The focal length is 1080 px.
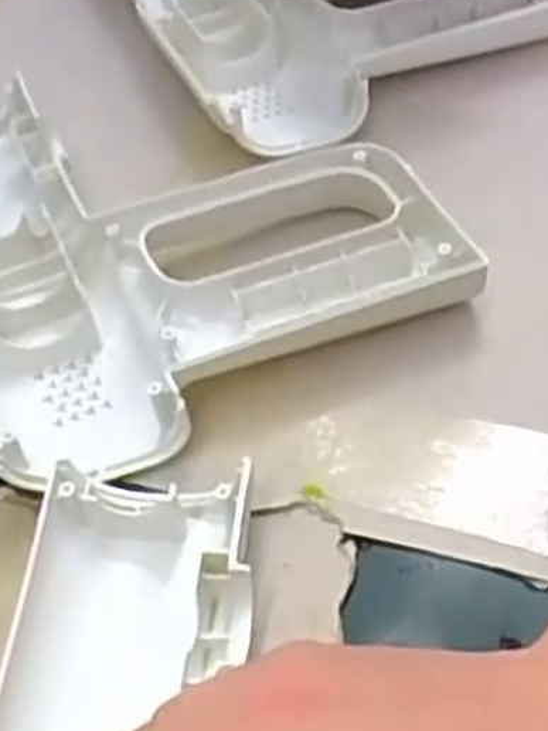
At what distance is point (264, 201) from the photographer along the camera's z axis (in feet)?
1.401

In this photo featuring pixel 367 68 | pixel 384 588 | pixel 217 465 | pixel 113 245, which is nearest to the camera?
pixel 384 588

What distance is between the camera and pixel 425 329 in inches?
15.59

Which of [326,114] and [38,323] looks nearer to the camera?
[38,323]

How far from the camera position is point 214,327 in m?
0.394

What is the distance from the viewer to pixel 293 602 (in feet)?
1.116

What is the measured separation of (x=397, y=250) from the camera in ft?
1.316

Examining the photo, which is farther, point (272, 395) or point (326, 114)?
point (326, 114)

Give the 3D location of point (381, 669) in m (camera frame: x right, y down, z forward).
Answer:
(0.025, 0.070, 0.249)

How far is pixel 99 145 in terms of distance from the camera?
0.524 meters

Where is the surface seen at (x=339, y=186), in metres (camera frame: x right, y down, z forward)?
(0.026, -0.072, 0.427)

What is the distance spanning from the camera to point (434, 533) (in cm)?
34.6

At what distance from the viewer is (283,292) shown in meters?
0.397

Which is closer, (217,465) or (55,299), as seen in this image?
(217,465)

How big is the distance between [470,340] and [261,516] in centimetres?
10.7

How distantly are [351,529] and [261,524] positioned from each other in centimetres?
3.1

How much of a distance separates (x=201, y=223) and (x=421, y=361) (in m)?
0.103

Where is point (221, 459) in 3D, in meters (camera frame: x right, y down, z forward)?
(-0.018, 0.032, 0.375)

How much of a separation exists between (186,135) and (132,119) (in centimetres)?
3.6

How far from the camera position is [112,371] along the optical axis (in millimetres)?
406

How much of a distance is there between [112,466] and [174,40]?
22.3cm

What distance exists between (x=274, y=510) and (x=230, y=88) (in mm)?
230

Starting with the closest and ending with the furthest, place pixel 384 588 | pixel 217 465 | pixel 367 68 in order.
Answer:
pixel 384 588 → pixel 217 465 → pixel 367 68
